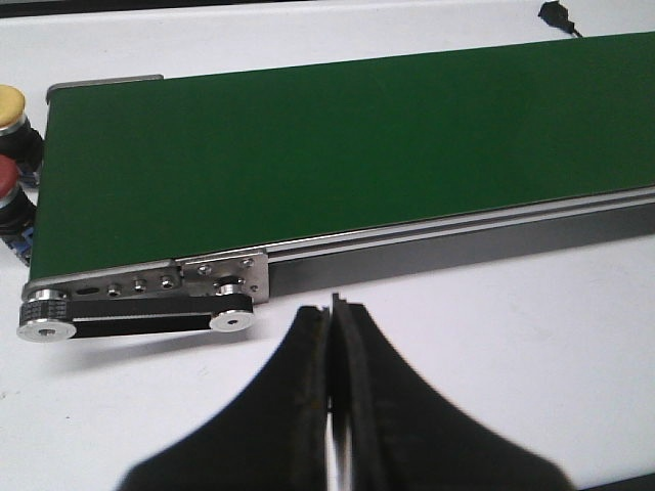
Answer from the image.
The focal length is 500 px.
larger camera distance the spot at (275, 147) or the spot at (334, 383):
the spot at (275, 147)
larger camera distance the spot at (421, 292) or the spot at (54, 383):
the spot at (421, 292)
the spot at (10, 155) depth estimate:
357 mm
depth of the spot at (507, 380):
328 mm
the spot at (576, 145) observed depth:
348 mm
